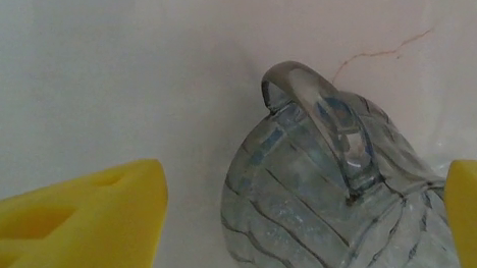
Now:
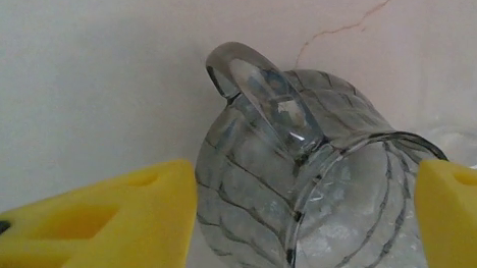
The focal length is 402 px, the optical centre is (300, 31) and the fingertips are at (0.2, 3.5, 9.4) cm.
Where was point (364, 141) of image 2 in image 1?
[422, 188]
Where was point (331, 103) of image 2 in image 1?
[373, 134]
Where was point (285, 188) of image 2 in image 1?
[335, 219]
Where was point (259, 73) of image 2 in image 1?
[324, 100]
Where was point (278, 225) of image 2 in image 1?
[325, 255]
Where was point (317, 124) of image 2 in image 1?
[375, 162]
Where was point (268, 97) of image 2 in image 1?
[335, 126]
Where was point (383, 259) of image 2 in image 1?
out of view
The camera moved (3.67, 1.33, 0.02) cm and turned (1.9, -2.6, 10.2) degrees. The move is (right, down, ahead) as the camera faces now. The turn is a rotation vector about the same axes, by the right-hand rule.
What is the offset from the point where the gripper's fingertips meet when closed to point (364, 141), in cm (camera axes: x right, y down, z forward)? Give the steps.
Same point in image 1: (422, 188)
Lens distortion: small
Corrected for the turn = (422, 188) rotated by (-1.9, 2.6, -10.2) degrees = (472, 180)
Disparity in x = 472 - 364 = 108 px
Pixels from centre = 472 - 300 = 172 px
Depth = (focal length * move right - pixels from centre * move ahead) / disparity = (402 * 3.67 - 172 * 0.02) / 108 = (1475.34 - 3.44) / 108 = 1471.9 / 108 = 13.6 cm
Right of the camera = (x - centre x) * depth / focal length = (364 - 300) * 13.6 / 402 = 2.2 cm
Down from the camera = (y - centre y) * depth / focal length = (141 - 31) * 13.6 / 402 = 3.7 cm
Offset = (right, down, depth) - fingertips = (2.2, 3.7, 13.6) - (0.2, 3.5, 9.4) = (2.0, 0.2, 4.2) cm
Would the fingertips close on that exact spot? no
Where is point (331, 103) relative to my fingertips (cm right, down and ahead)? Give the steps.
Same point in image 1: (373, 134)
Lens distortion: small
Corrected for the turn = (373, 134) rotated by (-1.9, 2.6, -10.2) degrees = (411, 133)
Disparity in x = 411 - 331 = 80 px
Pixels from centre = 411 - 300 = 111 px
Depth = (focal length * move right - pixels from centre * move ahead) / disparity = (402 * 3.67 - 111 * 0.02) / 80 = (1475.34 - 2.22) / 80 = 1473.12 / 80 = 18.4 cm
Right of the camera = (x - centre x) * depth / focal length = (331 - 300) * 18.4 / 402 = 1.4 cm
Down from the camera = (y - centre y) * depth / focal length = (103 - 31) * 18.4 / 402 = 3.3 cm
Offset = (right, down, depth) - fingertips = (1.4, 3.3, 18.4) - (0.2, 3.5, 9.4) = (1.2, -0.2, 9.0) cm
Would the fingertips close on that exact spot? no
